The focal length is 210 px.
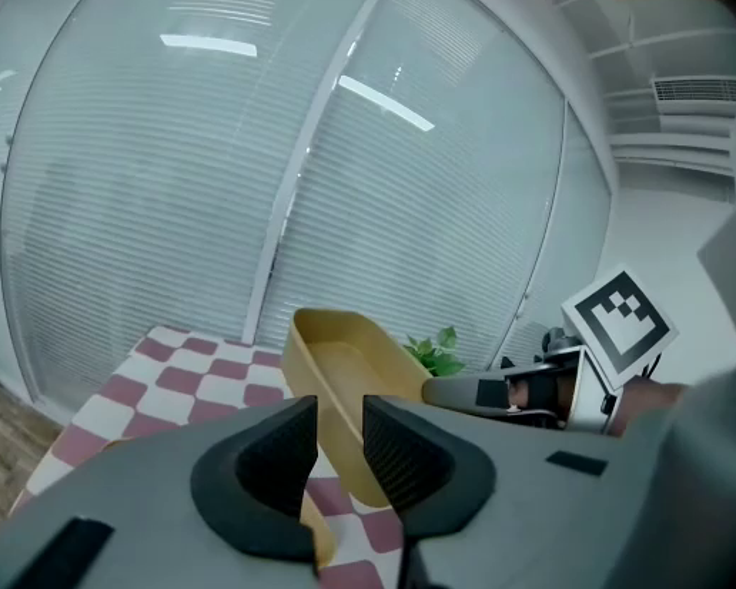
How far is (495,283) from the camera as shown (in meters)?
0.842

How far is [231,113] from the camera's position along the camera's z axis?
36.5 cm

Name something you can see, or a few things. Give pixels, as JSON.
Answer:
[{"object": "glass", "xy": [385, 103]}]

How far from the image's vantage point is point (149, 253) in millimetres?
381

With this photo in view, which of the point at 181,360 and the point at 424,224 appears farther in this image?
the point at 424,224

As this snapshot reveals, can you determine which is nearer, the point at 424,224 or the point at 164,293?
the point at 164,293

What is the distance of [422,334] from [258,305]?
0.565 meters

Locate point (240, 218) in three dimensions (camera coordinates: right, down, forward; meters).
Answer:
(-0.312, -0.189, 0.458)

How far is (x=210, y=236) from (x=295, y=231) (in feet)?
0.723

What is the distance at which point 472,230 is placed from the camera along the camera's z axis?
723mm

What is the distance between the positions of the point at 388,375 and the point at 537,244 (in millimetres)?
1075

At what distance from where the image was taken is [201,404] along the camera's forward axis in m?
0.293

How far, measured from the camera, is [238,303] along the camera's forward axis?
20.27 inches

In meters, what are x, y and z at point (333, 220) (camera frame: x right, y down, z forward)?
(-0.091, -0.199, 0.551)

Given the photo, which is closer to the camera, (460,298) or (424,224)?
(424,224)

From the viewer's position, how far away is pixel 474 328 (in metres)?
0.877

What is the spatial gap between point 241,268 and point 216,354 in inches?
8.90

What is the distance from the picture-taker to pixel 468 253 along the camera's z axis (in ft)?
2.444
